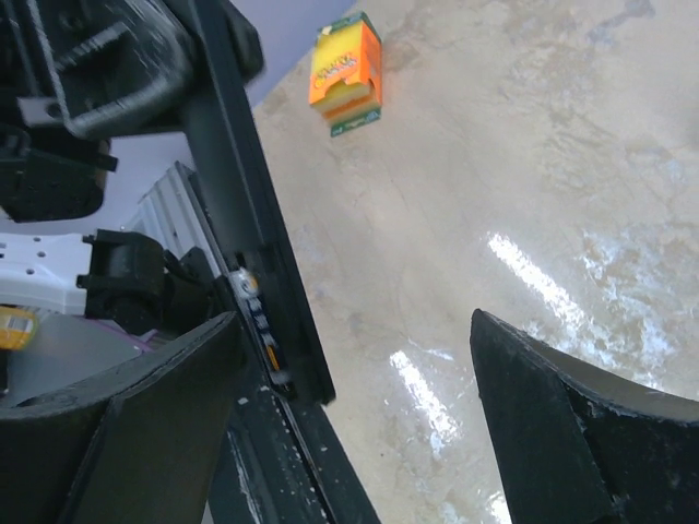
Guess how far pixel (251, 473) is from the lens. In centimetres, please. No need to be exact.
It's about 40 centimetres away.
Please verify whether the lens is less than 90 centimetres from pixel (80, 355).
yes
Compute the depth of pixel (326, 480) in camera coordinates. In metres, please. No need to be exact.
The camera is 0.37 metres from pixel (326, 480).
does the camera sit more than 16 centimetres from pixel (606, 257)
yes
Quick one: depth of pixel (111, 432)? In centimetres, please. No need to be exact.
7 centimetres.
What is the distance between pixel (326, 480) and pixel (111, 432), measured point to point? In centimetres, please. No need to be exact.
About 33 centimetres.
